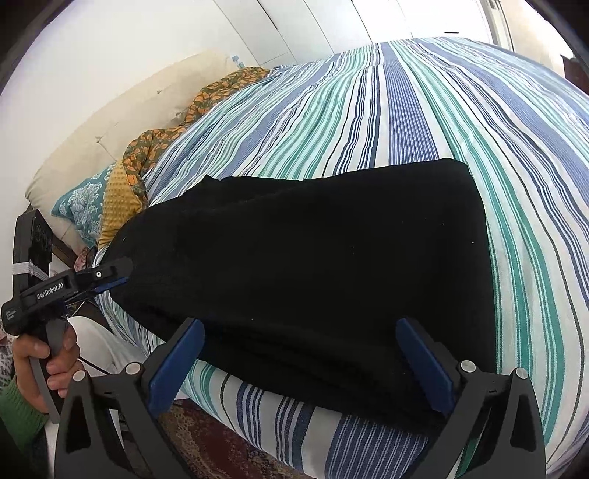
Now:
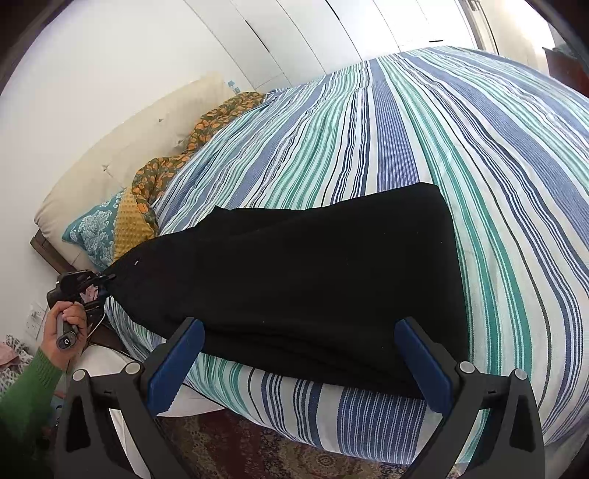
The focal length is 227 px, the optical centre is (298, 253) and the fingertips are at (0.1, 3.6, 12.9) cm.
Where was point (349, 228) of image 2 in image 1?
[357, 203]
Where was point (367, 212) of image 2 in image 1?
[382, 185]
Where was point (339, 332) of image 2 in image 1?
[341, 344]
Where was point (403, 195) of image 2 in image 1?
[425, 170]
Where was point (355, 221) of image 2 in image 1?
[366, 198]
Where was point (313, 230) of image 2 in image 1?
[317, 206]
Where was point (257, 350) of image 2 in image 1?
[239, 355]
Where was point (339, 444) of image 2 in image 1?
[326, 476]
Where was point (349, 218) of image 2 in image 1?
[358, 190]
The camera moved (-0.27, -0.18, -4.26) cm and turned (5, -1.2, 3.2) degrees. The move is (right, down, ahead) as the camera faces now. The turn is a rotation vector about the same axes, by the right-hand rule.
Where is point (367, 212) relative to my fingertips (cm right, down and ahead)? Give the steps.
In image 1: (382, 185)
Lens distortion: too large to triangulate
Depth by eye ≈ 18.0 cm
Right of the camera ≈ 5.8 cm
Down from the camera ≈ -3.4 cm
Offset = (right, down, depth) - fingertips = (5.8, -3.4, 18.0) - (0.1, 3.6, 12.9) = (5.7, -7.0, 5.1) cm
Between the fingers? no
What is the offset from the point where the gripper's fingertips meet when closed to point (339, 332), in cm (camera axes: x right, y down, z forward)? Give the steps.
In image 1: (341, 344)
Lens distortion: small
With the camera's turn undone = (341, 344) rotated by (-5, 1.2, -3.2) degrees = (354, 366)
Shift in y = 366 - 332 = 34 px
Pixels from centre = 366 - 253 = 113 px
Depth = (focal length * move down - pixels from centre * move ahead) / shift = (227 * (-0.18) - 113 * (-4.26)) / 34 = (-40.86 - (-481.38)) / 34 = 440.52 / 34 = 13.0 cm
Right of the camera ≈ 2.5 cm
Down from the camera ≈ 4.8 cm
Offset = (right, down, depth) - fingertips = (2.5, 4.8, 13.0) - (0.1, 3.6, 12.9) = (2.4, 1.2, 0.1) cm
Between the fingers? maybe
